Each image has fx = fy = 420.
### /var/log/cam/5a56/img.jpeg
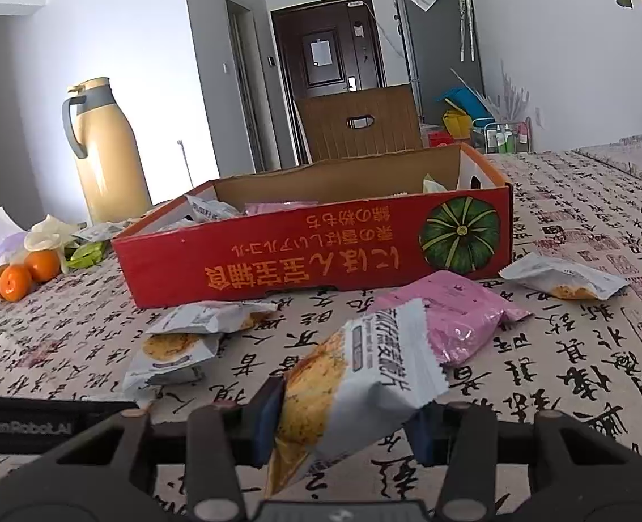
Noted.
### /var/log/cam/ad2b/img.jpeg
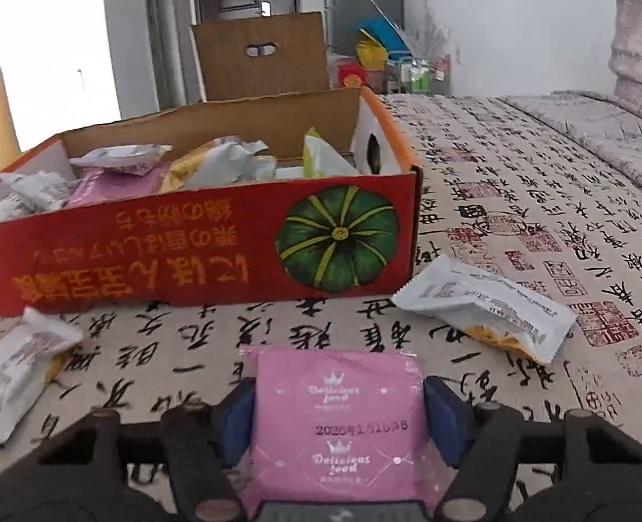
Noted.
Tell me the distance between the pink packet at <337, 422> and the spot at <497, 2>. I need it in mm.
approximately 1644 mm

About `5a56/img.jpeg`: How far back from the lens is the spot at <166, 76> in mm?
approximately 2693 mm

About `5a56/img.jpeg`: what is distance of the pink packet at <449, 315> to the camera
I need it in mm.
approximately 222 mm

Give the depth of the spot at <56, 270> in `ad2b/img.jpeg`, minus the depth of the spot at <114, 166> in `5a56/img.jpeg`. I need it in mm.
-546 mm

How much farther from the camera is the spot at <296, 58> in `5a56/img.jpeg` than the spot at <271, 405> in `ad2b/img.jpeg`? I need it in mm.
4453 mm

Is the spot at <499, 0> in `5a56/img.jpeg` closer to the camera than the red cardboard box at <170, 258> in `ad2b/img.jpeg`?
nope

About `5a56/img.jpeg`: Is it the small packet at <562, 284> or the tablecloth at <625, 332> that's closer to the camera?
the tablecloth

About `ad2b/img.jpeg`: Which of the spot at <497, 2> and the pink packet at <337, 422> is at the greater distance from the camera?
the spot at <497, 2>

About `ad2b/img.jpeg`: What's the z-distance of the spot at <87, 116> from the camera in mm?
approximately 2459 mm

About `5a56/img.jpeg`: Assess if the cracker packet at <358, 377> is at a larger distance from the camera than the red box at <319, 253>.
nope

